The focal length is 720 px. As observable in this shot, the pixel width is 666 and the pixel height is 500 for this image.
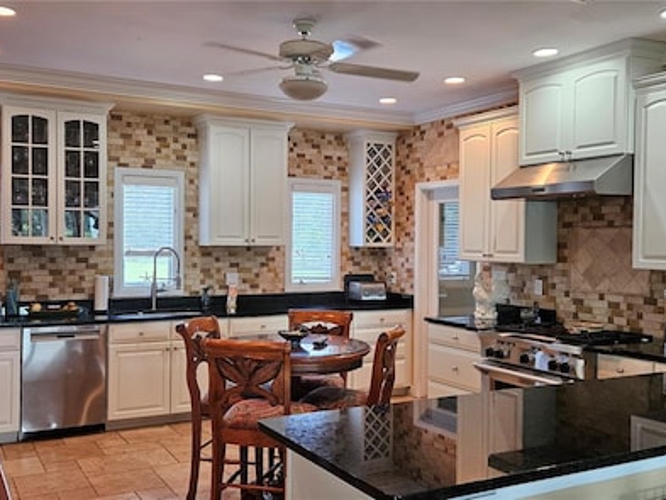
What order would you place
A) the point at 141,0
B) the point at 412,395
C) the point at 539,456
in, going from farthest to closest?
the point at 412,395, the point at 141,0, the point at 539,456

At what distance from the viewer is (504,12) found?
12.1ft

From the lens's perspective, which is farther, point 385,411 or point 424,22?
point 424,22

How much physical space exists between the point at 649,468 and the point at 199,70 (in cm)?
401

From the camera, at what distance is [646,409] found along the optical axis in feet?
7.27

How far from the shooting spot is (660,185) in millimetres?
4055

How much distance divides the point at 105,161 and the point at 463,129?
2789 mm

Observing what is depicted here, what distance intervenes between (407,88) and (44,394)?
3.50 m

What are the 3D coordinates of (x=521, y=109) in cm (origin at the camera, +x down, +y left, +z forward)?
(-96, -128, 489)

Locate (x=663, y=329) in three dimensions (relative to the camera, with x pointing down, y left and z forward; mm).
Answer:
(492, -2041, 4436)

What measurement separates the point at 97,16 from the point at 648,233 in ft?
10.7

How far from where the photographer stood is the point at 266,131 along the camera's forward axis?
6204 millimetres

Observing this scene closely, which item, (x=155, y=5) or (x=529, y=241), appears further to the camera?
(x=529, y=241)

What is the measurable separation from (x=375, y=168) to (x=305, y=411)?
3.73 metres

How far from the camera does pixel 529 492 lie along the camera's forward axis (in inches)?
66.7

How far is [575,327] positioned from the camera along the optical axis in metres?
4.76

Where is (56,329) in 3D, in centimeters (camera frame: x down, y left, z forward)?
(57, 198, 519)

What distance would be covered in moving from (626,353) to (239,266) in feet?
11.8

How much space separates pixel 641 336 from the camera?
444 centimetres

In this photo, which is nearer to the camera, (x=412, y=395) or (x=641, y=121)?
(x=641, y=121)

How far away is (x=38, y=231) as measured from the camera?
5.37 metres

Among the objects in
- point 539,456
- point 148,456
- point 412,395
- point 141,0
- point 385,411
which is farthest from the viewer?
point 412,395

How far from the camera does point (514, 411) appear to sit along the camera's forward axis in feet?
7.14
